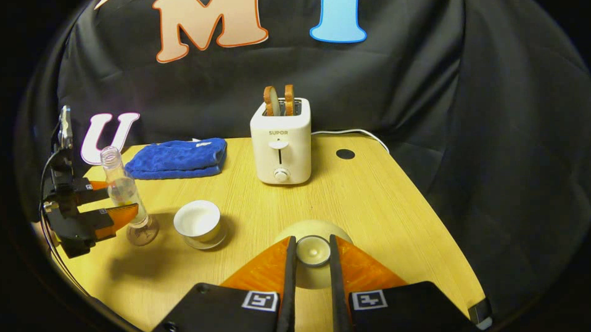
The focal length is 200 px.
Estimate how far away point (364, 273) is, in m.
0.089
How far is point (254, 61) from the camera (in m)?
0.530
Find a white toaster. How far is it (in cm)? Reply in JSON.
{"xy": [278, 131], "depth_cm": 37.8}
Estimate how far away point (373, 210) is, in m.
0.389
